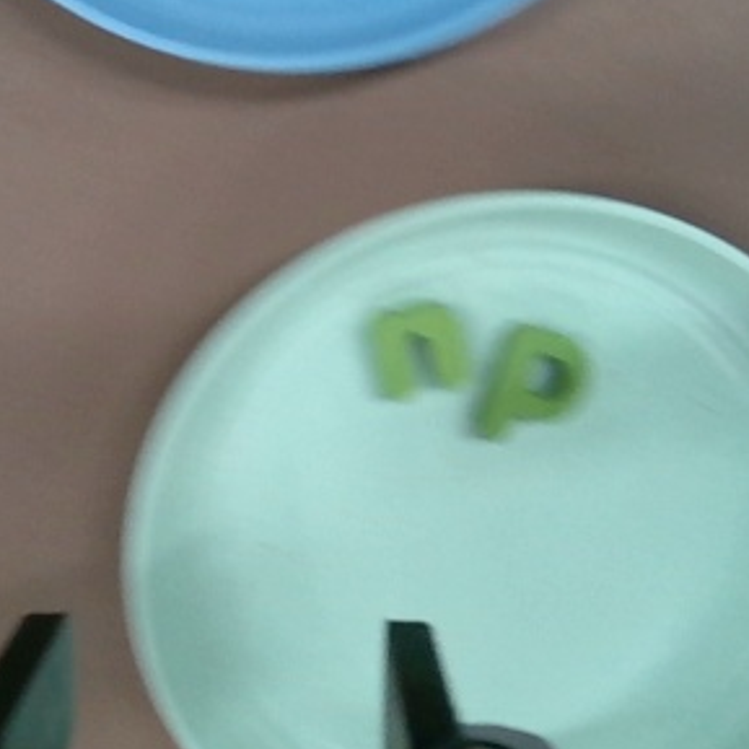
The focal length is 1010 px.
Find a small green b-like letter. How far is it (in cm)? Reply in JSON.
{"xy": [542, 371], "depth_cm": 27.1}
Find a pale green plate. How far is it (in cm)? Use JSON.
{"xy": [651, 574], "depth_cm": 28.5}
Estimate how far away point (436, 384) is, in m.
0.273
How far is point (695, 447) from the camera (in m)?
0.277
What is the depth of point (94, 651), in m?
0.289
